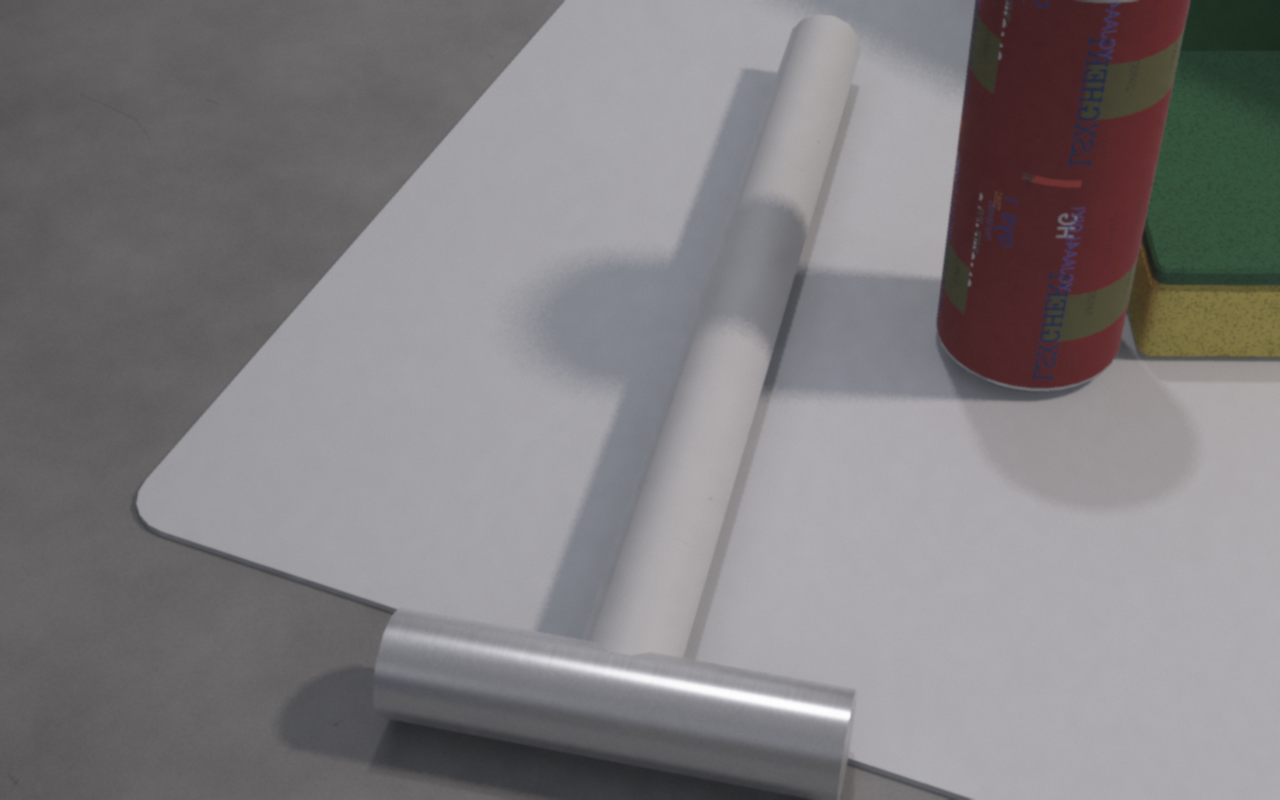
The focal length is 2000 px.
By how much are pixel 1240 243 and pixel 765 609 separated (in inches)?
7.03

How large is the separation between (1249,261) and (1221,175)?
0.041 m

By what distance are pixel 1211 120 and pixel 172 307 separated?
321 millimetres

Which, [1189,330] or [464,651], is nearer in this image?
[464,651]

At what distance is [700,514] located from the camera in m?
0.501

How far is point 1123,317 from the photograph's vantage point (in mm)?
563

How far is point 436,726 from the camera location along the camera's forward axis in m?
0.470

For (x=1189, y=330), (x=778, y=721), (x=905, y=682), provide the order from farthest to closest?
(x=1189, y=330)
(x=905, y=682)
(x=778, y=721)

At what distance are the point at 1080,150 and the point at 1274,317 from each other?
99 mm

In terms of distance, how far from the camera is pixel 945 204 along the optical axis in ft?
2.085

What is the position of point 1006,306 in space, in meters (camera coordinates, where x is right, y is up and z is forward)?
(0.100, 0.026, 0.546)

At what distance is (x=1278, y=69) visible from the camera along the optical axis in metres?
0.632

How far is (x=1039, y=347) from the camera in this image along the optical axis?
0.552m

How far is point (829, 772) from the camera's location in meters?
0.447

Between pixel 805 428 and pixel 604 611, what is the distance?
10.7 cm

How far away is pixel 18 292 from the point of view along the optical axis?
1.995 ft

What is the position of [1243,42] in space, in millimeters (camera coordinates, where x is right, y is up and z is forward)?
(203, 120, 670)

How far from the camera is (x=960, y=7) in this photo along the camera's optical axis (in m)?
0.724

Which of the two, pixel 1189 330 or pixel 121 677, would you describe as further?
pixel 1189 330

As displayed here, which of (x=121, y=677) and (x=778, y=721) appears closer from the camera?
(x=778, y=721)

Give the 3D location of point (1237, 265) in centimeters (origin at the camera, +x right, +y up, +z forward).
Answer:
(16.7, 3.8, 55.8)

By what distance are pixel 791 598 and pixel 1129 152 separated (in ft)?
0.471

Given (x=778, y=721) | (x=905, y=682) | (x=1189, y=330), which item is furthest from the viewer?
(x=1189, y=330)
